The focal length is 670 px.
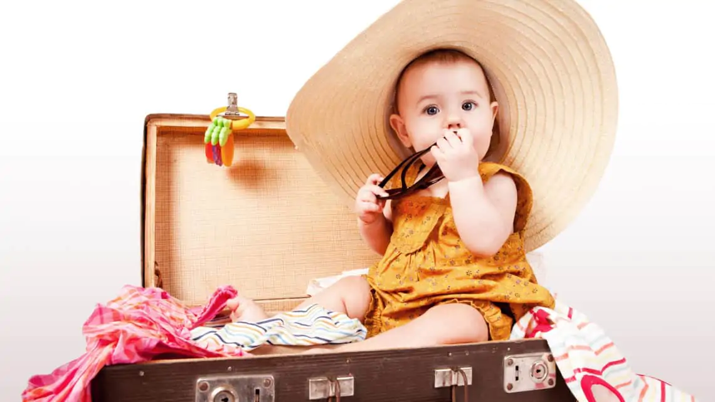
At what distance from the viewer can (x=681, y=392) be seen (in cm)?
102

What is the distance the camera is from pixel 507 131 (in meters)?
1.24

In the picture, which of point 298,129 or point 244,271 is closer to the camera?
point 298,129

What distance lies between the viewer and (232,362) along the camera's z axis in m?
0.84

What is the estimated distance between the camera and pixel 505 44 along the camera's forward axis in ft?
3.73

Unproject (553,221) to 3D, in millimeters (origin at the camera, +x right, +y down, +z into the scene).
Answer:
(351, 36, 1206)

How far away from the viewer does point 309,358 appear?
0.86 metres

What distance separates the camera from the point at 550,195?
1.20 m

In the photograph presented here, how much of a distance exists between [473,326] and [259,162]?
0.73m

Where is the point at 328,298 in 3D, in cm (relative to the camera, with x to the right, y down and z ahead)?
(-5, 18, 122)

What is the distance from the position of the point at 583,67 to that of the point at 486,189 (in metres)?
0.25

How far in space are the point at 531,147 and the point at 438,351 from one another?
1.56 ft

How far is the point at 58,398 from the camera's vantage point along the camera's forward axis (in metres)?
0.80

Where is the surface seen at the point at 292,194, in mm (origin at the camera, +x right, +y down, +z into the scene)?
(-153, -16, 1584)

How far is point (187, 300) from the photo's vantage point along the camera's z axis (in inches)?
57.4

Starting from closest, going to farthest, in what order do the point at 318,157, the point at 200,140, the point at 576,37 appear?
the point at 576,37
the point at 318,157
the point at 200,140

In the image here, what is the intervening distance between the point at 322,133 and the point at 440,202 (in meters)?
0.26

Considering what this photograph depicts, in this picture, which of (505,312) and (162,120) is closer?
(505,312)

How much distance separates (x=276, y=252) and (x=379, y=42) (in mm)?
628

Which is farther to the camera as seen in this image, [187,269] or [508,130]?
[187,269]

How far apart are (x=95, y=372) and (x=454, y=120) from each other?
66 cm

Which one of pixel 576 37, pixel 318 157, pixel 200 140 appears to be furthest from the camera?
pixel 200 140

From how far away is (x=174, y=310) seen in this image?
1.22m
